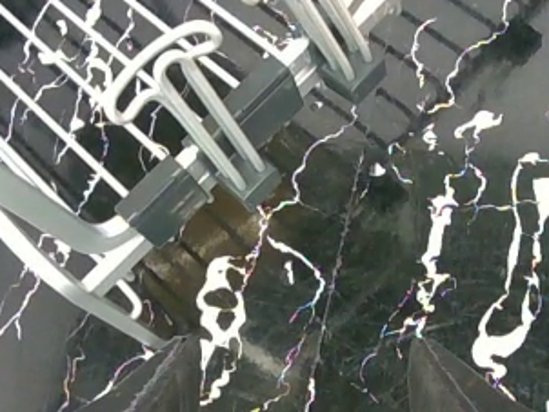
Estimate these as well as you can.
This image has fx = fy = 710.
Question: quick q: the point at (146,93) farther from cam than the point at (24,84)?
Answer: Nope.

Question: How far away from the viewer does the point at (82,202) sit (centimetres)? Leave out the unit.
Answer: 37.9

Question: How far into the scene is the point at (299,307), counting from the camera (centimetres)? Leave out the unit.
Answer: 32.9

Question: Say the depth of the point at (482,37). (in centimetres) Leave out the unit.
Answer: 35.9

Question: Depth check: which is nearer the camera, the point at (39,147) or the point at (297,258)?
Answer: point at (297,258)

